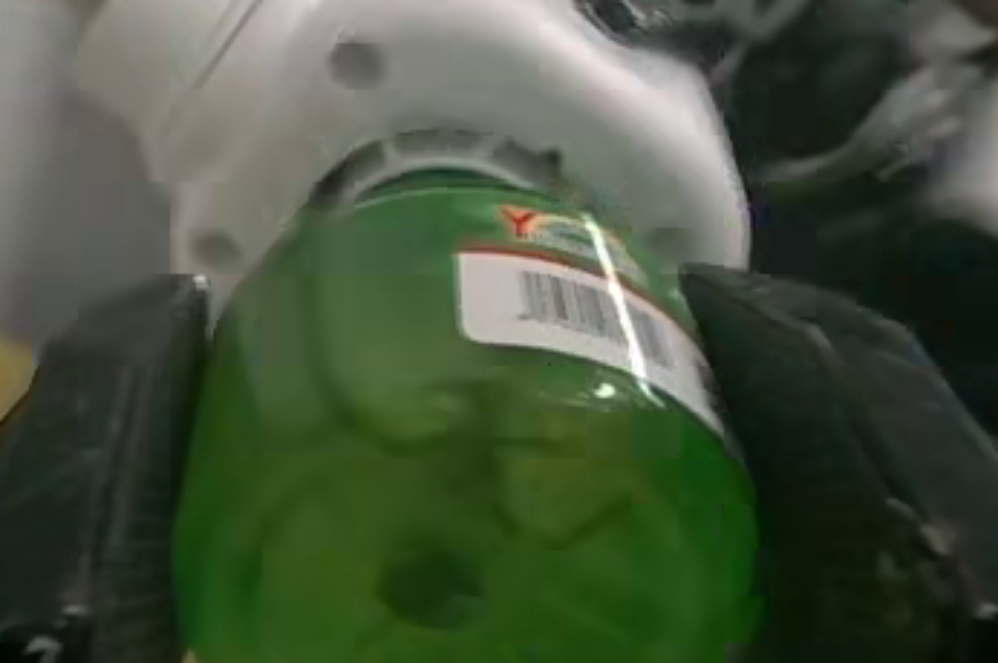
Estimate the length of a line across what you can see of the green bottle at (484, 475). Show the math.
Real size ≈ 3.8 cm
Edge pixels: (188, 475), (745, 475)
Size in pixels = 745 − 188 = 557 px
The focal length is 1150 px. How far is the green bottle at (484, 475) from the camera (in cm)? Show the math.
Distance from the camera = focal length × real size / size in pixels = 1150 × 3.8 / 557 = 7.8 cm
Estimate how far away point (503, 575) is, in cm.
7.8
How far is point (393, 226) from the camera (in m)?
0.087
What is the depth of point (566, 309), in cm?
7.8
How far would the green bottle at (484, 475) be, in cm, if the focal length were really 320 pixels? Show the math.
Distance from the camera = focal length × real size / size in pixels = 320 × 3.8 / 557 = 2.2 cm
